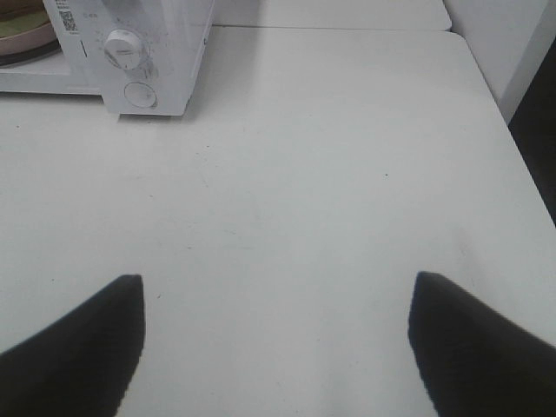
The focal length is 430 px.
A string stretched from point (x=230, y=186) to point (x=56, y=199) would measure 182 mm.
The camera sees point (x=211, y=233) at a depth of 431 mm.
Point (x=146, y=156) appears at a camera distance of 503 mm.
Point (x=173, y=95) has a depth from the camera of 506 mm.
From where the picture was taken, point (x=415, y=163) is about 500 mm away.
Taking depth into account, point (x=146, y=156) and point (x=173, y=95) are 78 mm apart.
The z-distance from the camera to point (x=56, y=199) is 459 mm.
